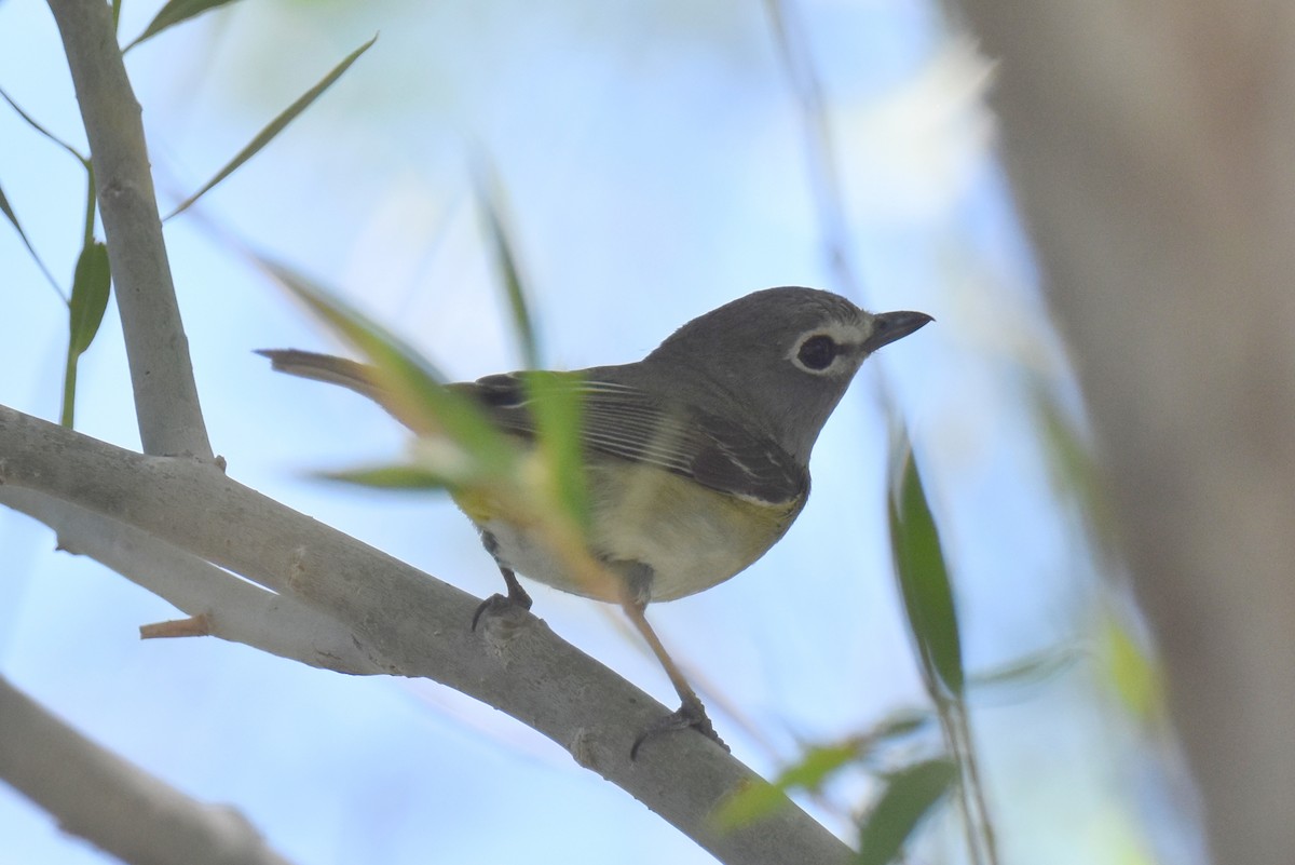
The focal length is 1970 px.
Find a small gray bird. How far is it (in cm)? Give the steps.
Location: (680, 448)
Opposite edges: (484, 537), (928, 319)
Apparent size = sqrt((928 - 484)^2 + (537 - 319)^2) = 495 px
True size ≈ 8.7 cm
Distance from the camera = focal length * true size / apparent size = 1970 * 8.7 / 495 = 34.6 cm
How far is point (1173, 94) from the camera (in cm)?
22.8
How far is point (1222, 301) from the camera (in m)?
0.218
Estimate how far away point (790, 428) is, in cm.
40.3
